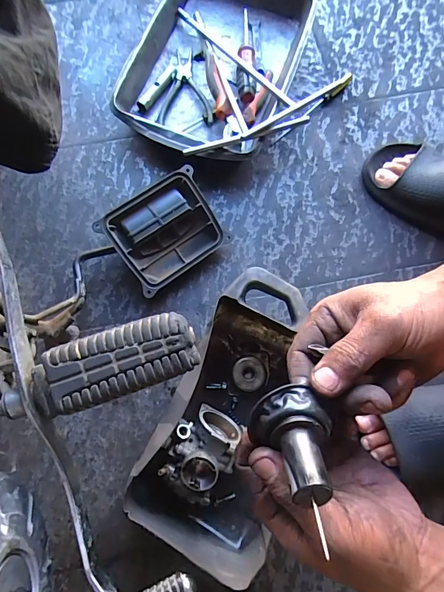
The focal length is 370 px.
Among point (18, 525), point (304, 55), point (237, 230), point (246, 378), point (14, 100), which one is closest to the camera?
point (18, 525)

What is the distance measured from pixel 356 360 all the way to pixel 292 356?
4.5 centimetres

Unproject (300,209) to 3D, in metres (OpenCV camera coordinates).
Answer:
(0.124, -0.136, 0.583)

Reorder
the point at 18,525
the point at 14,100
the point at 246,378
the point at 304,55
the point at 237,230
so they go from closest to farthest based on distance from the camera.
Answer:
1. the point at 18,525
2. the point at 14,100
3. the point at 246,378
4. the point at 237,230
5. the point at 304,55

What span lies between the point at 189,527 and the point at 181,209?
0.418m

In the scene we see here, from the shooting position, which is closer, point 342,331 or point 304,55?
point 342,331

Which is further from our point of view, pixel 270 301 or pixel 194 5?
pixel 194 5

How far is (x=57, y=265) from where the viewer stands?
1.813ft

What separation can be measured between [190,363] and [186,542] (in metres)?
0.298

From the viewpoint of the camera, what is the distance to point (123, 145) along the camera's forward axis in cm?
60.2

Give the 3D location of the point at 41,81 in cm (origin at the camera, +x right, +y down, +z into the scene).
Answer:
(-13.3, -15.8, 27.4)

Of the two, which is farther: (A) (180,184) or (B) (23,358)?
(A) (180,184)

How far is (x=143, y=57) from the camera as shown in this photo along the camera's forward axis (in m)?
0.603

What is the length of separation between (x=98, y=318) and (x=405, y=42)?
2.316 ft

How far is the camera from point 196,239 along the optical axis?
1.829 ft

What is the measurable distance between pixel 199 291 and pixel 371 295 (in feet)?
1.092

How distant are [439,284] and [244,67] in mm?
520

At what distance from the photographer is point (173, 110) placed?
24.27 inches

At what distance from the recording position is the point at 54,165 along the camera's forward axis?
58.7cm

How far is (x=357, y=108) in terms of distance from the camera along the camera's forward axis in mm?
623

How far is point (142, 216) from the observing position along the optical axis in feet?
1.726

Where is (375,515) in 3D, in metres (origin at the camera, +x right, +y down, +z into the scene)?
(0.089, 0.127, 0.216)

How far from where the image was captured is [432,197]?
0.537 m
